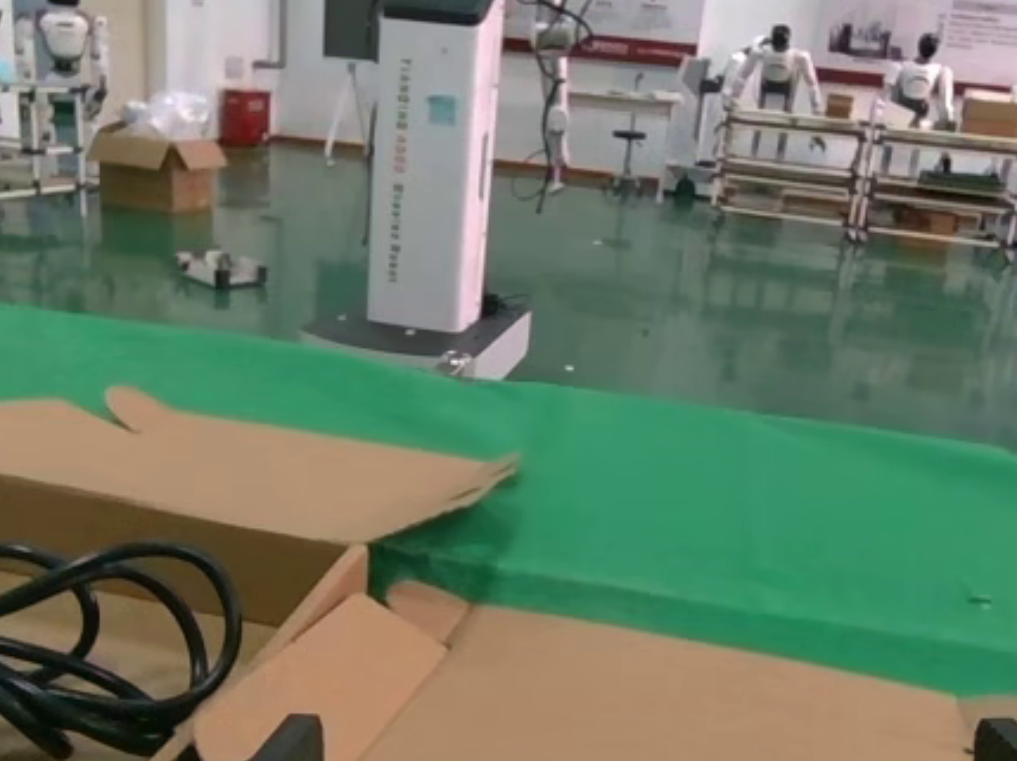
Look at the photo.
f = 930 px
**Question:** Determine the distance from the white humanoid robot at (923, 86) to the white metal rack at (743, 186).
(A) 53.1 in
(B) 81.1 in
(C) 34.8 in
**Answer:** (A) 53.1 in

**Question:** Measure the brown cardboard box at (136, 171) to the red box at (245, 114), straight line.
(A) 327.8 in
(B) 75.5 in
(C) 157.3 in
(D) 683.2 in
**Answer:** (B) 75.5 in

